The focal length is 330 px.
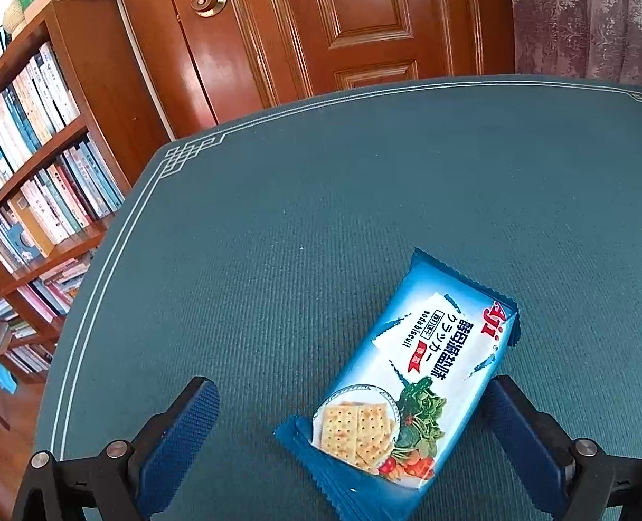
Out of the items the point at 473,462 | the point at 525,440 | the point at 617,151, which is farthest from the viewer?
the point at 617,151

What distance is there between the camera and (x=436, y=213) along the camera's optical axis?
0.175 metres

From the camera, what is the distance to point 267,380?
0.437 ft

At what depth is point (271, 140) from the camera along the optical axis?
291mm

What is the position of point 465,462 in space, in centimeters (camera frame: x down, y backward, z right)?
(7.1, -9.0, 5.0)

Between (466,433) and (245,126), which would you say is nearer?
(466,433)

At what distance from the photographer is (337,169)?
0.229m

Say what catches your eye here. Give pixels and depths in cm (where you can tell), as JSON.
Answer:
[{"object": "wooden door", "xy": [340, 3]}, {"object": "bookshelf", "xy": [23, 210]}, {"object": "blue cracker packet", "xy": [403, 388], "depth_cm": 9.5}, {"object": "teal table", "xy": [403, 177], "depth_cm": 20.5}]

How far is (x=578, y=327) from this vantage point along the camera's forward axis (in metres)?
0.108

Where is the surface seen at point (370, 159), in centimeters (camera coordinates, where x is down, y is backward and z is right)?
(-7.4, -22.7, 3.5)

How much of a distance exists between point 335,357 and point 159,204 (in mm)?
226

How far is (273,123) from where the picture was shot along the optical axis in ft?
1.058

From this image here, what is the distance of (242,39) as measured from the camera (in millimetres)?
565

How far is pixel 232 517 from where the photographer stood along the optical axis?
9.5cm

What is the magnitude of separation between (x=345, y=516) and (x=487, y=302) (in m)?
0.088

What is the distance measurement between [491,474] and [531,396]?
0.115 feet

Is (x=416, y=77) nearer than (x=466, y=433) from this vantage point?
No

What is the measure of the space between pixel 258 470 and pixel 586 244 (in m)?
0.196
